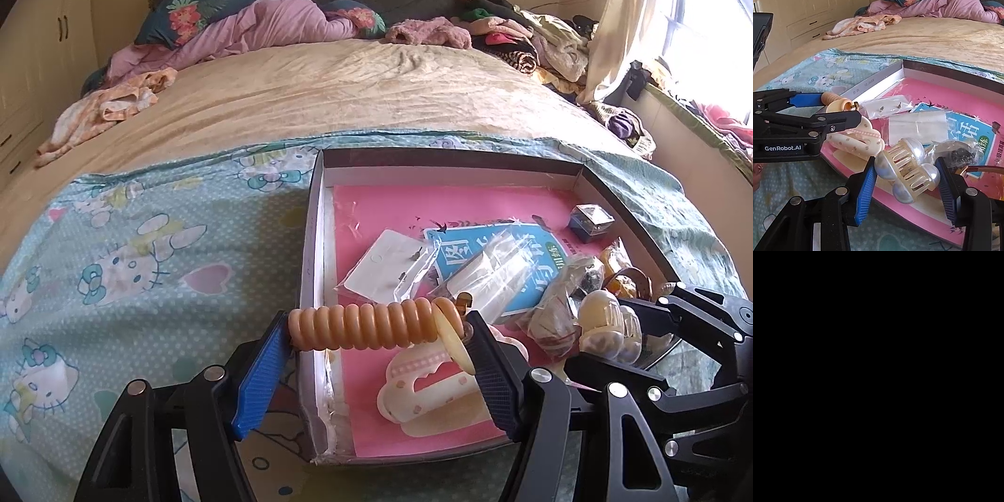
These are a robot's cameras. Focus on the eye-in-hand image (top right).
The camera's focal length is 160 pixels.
Can you tell how far the blue printed card seen at (969,133) is from the camera? Report lengths in cm. No need to be exact. 17
Which is nearer in depth, the surface at (932,220) or the surface at (805,193)? surface at (932,220)
What's the distance to the surface at (873,146) from the camera position? Report lengths in cm. No need to be exact. 16
Give an estimate of the distance between the surface at (873,146) and the blue printed card seen at (969,133). Report lengths in cm. No need to be exact. 12
Can you tell how far the surface at (965,54) is from the camera? Report lengths in cm. No need to be exact. 36
depth from camera for the surface at (898,138)
Report lengths in cm. No need to be exact. 18
Of the surface at (881,244) and the surface at (820,24), is the latter farther from the camera? Yes or no? yes
how far between the surface at (805,193) and the surface at (881,244)
Report lengths in cm. No need to be exact. 10
